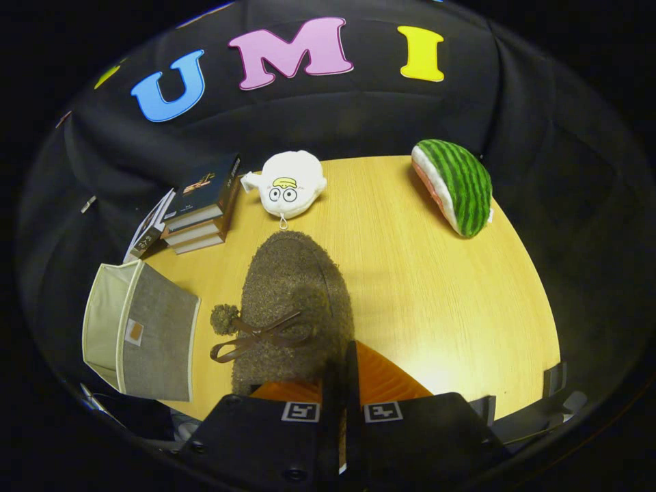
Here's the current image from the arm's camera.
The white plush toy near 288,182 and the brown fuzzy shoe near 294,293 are 374 mm apart.
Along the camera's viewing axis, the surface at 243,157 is 711 mm out.
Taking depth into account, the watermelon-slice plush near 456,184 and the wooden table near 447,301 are 252 mm apart.
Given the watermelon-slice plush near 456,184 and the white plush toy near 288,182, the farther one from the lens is the white plush toy.
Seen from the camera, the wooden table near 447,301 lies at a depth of 329 mm.
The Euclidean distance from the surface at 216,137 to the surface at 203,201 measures 395 mm.
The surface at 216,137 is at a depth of 624 mm.
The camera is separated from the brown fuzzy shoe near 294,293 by 138 mm.
